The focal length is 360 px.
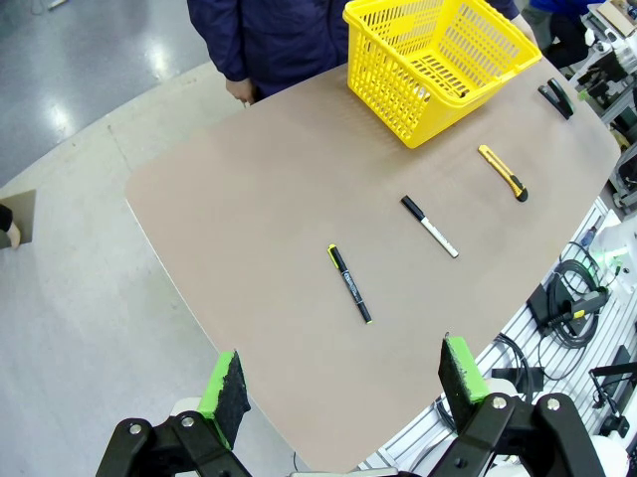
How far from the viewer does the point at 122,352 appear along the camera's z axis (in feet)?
4.078

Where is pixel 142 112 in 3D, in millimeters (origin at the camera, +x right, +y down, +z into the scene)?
(-890, -664, 1613)

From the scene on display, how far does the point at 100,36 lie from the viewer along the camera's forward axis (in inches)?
70.32

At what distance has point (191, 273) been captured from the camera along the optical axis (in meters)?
0.521

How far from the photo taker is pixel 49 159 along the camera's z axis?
1452mm

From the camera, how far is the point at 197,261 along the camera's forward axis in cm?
52.8

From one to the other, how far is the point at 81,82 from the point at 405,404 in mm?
2226

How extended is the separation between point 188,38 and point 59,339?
1.790m

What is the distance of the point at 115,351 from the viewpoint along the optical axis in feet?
4.062

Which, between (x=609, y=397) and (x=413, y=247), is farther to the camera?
(x=609, y=397)

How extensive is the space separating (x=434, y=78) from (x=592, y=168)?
49.2cm

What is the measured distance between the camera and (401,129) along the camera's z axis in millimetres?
609

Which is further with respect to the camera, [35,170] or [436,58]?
[35,170]

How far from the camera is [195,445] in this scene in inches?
3.29

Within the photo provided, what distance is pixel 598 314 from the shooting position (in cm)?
74.5

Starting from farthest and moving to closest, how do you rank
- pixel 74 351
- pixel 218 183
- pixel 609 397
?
pixel 74 351 > pixel 609 397 > pixel 218 183

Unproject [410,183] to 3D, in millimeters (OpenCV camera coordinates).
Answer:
(166, -106, 622)

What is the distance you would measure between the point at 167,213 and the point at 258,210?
0.486ft

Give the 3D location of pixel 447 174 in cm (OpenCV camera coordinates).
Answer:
(24.6, -12.9, 64.2)

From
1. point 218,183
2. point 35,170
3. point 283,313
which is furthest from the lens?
point 35,170

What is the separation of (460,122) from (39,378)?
1760 mm

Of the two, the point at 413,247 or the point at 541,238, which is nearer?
the point at 413,247

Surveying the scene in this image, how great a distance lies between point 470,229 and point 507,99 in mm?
399
